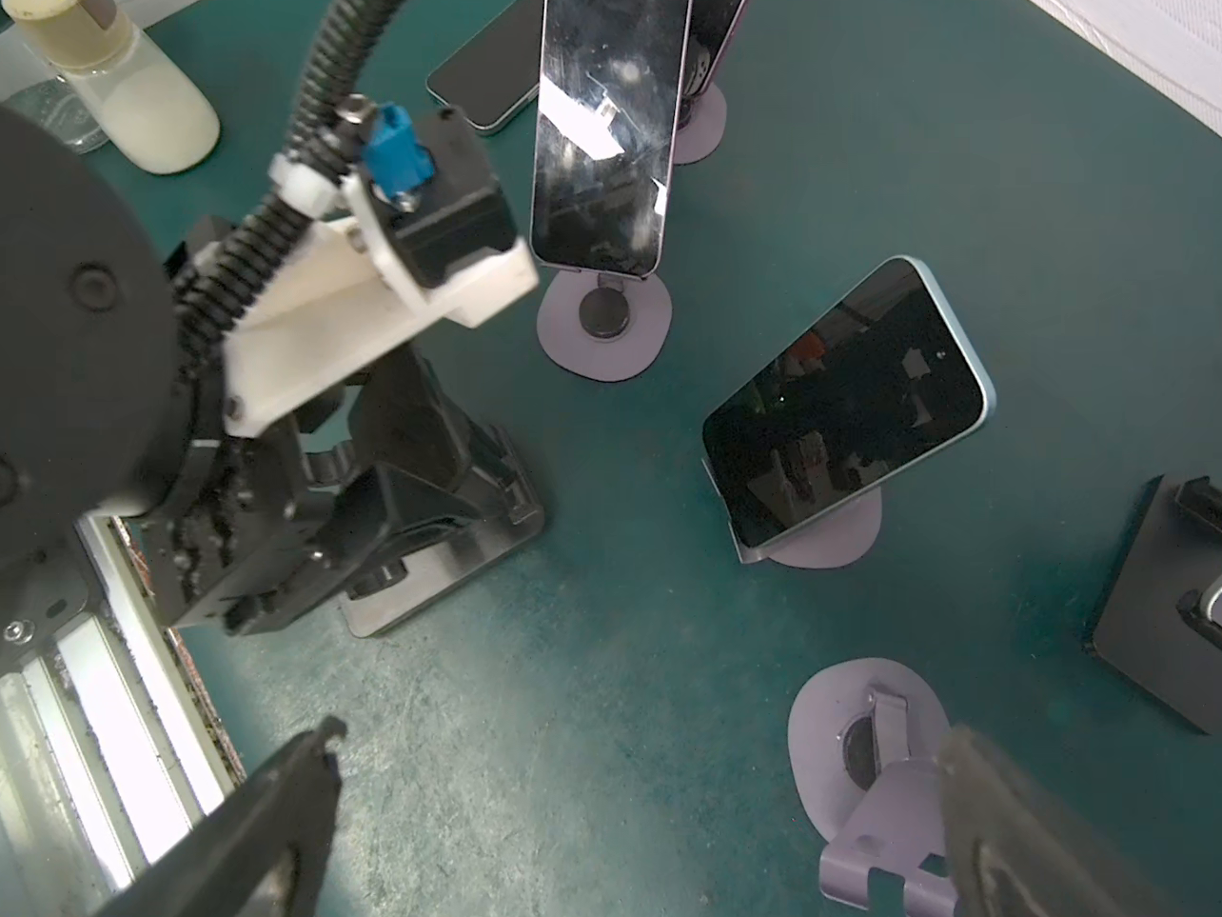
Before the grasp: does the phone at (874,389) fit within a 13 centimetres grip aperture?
yes

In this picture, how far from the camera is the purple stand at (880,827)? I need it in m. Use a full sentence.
Looking through the camera, the purple stand at (880,827) is about 0.260 metres away.

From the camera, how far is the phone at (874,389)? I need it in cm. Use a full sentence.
From where the picture was taken, the phone at (874,389) is about 26.2 centimetres away.

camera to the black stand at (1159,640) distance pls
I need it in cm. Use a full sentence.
Looking through the camera, the black stand at (1159,640) is about 33.2 centimetres away.

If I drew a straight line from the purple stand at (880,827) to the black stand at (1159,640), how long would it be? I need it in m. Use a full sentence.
The black stand at (1159,640) lies at a distance from the purple stand at (880,827) of about 0.191 metres.

